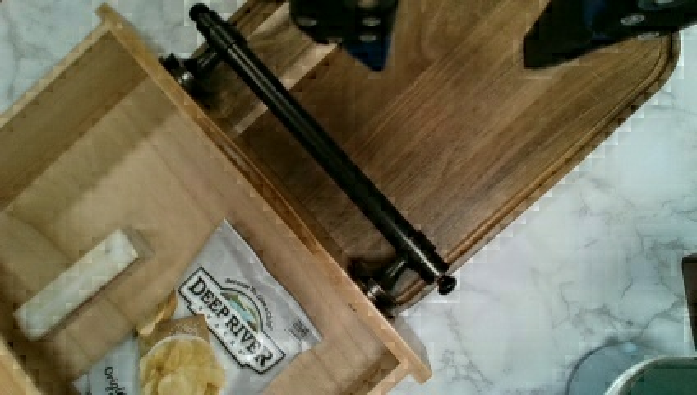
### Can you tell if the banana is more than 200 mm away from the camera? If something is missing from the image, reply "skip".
skip

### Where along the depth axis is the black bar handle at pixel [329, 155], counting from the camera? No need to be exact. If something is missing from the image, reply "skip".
about 390 mm

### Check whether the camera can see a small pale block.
yep

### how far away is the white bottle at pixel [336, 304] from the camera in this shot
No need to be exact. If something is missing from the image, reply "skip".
skip

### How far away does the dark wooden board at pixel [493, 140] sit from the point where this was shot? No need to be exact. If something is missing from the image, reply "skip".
about 450 mm

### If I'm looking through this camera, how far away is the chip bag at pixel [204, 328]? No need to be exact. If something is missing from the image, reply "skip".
about 410 mm

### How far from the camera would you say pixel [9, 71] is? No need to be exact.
about 512 mm

